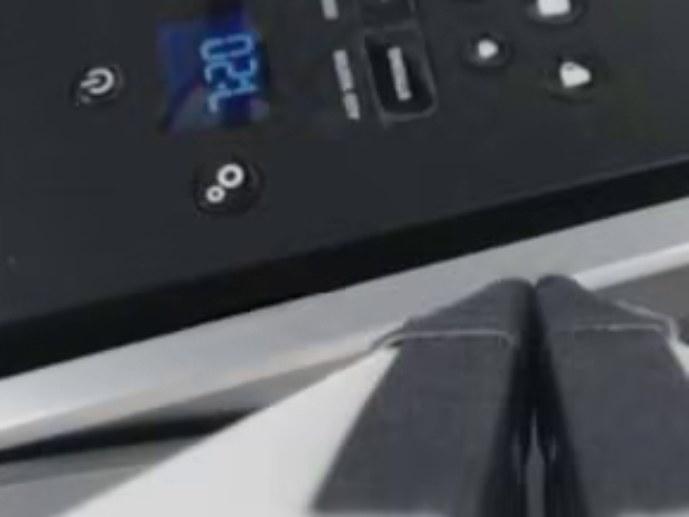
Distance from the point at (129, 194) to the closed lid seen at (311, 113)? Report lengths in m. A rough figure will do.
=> Somewhere around 0.03m.
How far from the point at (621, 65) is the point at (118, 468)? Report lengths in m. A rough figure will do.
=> I get 0.10m.
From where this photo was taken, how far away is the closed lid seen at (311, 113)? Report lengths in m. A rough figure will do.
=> Around 0.25m.
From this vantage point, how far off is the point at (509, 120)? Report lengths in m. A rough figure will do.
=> Looks like 0.25m.
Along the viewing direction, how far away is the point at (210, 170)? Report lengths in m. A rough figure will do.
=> Depth: 0.25m.
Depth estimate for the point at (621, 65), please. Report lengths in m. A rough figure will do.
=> Maybe 0.25m.
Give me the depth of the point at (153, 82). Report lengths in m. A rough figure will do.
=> Its depth is about 0.26m.
